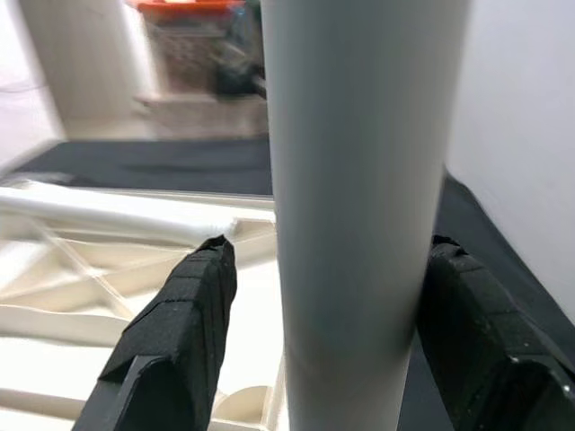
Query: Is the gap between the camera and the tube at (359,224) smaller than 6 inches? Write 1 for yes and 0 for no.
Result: 1
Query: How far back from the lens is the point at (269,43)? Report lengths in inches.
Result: Close to 2.4 inches.
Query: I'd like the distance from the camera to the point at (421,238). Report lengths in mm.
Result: About 72 millimetres from the camera.
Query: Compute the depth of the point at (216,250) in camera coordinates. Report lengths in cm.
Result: 9.4 centimetres, roughly.
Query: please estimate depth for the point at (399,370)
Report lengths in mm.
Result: Maybe 89 millimetres.
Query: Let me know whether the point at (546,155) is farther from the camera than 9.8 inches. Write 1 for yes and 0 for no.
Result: 1
